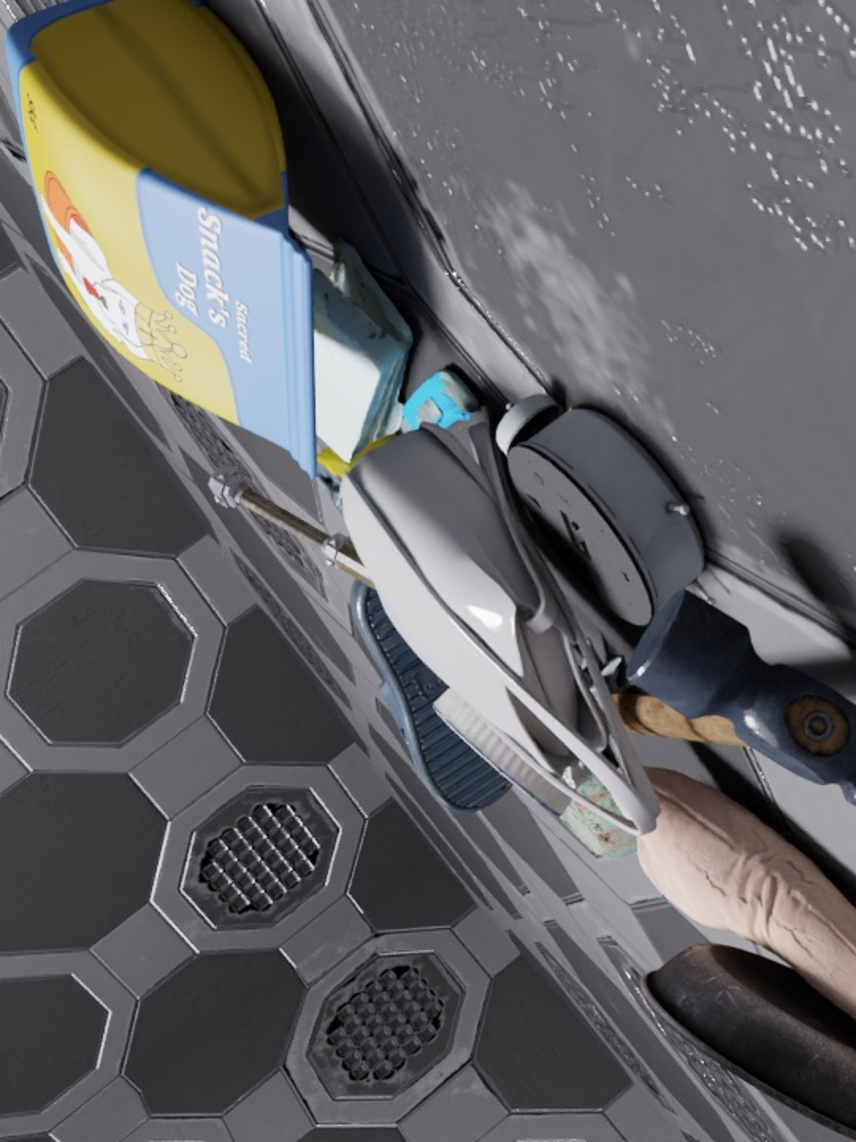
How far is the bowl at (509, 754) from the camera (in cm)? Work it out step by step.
Edges: (437, 697), (565, 810)
Physical size ≈ 11.9 cm
Size in the image = √((565 - 437)² + (810 - 697)²) = 171 px
Focal length ≈ 1450 px
Depth = focal length · physical size / size in the image = 1450 · 11.9 / 171 = 100.9 cm
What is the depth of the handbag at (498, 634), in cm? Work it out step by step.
Edges: (417, 430), (639, 837)
Physical size ≈ 23.4 cm
Size in the image = √((639 - 417)² + (837 - 430)²) = 464 px
Depth = focal length · physical size / size in the image = 1450 · 23.4 / 464 = 73.1 cm
